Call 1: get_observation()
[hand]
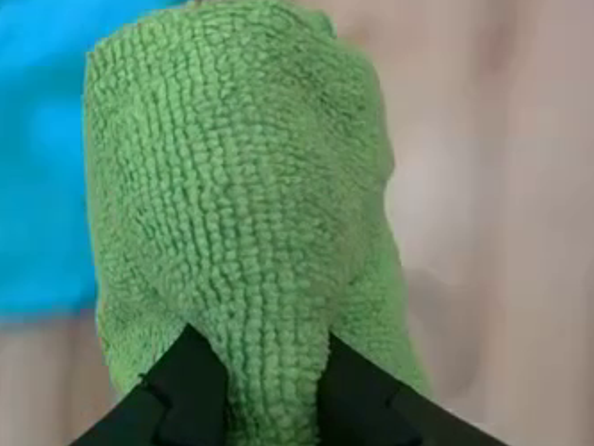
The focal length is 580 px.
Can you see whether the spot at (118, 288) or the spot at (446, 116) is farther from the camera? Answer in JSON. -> {"answer": "spot at (446, 116)"}
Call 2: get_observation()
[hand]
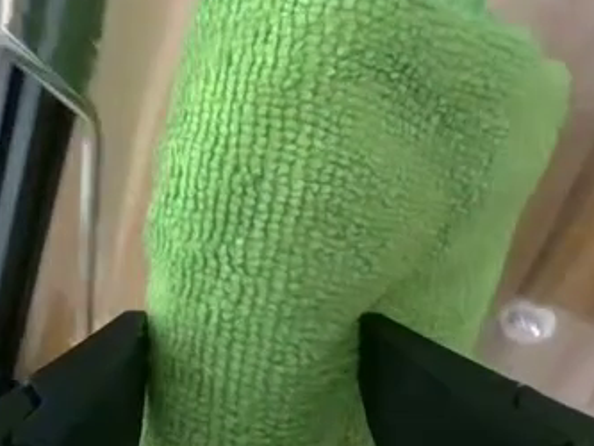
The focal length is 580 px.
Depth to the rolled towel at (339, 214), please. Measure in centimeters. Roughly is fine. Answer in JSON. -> {"answer_cm": 9}
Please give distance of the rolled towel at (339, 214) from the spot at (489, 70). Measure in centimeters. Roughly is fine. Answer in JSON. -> {"answer_cm": 4}
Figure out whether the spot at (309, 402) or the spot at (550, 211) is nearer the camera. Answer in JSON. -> {"answer": "spot at (309, 402)"}
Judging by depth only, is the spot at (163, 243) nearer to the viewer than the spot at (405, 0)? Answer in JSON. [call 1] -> {"answer": true}
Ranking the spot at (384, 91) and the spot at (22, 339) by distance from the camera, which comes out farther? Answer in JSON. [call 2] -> {"answer": "spot at (22, 339)"}
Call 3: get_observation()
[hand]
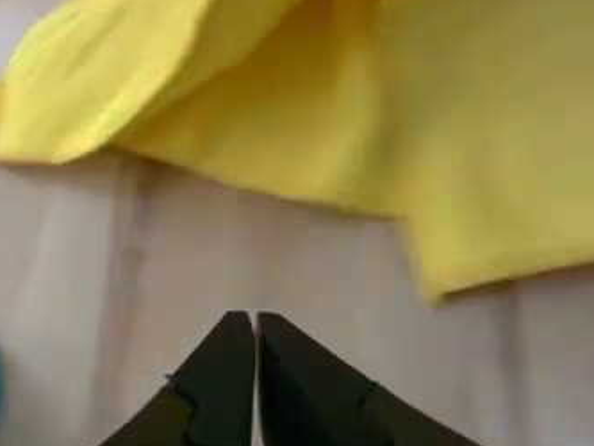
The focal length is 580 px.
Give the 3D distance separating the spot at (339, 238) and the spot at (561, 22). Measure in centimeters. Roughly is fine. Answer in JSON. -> {"answer_cm": 10}
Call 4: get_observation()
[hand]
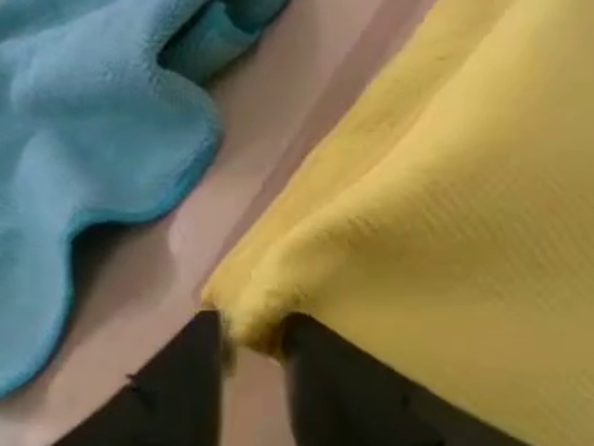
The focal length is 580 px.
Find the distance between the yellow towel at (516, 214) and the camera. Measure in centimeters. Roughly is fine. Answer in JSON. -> {"answer_cm": 13}
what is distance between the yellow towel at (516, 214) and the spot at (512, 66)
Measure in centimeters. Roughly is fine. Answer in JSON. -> {"answer_cm": 4}
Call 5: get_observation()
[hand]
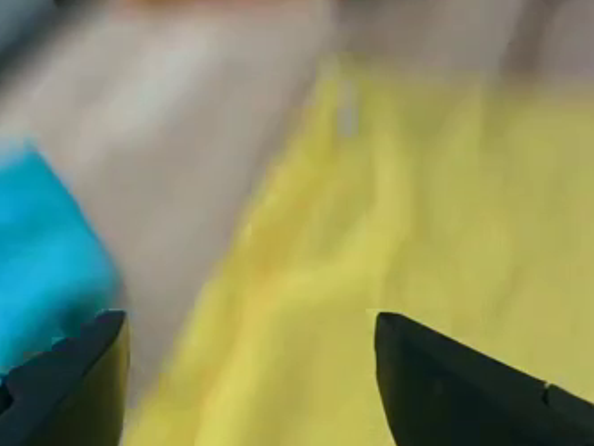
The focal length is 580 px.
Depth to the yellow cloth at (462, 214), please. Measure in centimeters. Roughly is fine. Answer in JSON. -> {"answer_cm": 28}
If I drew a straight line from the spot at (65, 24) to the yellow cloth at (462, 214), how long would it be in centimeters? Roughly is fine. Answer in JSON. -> {"answer_cm": 34}
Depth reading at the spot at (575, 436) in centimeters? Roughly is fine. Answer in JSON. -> {"answer_cm": 7}
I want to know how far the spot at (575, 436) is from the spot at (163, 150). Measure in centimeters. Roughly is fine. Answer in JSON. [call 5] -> {"answer_cm": 29}
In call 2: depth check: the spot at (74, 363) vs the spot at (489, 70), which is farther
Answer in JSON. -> {"answer": "spot at (489, 70)"}
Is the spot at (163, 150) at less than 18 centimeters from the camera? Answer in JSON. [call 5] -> {"answer": false}
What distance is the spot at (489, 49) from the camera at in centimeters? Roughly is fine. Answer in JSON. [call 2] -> {"answer_cm": 10}
